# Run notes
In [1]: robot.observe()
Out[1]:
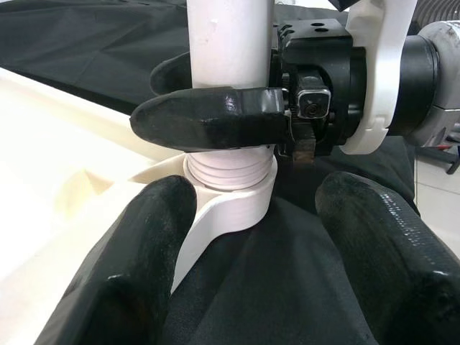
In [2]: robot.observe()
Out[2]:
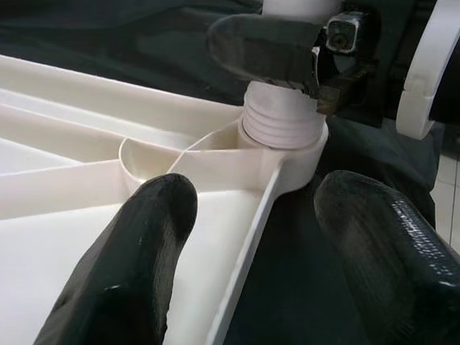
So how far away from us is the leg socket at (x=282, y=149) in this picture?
17.4 centimetres
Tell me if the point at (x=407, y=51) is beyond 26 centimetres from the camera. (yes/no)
no
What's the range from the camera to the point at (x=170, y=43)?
32.9 centimetres
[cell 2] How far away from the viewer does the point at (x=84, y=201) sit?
17.0 centimetres
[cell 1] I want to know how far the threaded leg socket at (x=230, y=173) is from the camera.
13.8 centimetres
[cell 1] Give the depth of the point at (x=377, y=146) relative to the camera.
12.4 centimetres
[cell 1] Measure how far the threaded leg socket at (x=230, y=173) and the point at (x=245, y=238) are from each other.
4.4 centimetres
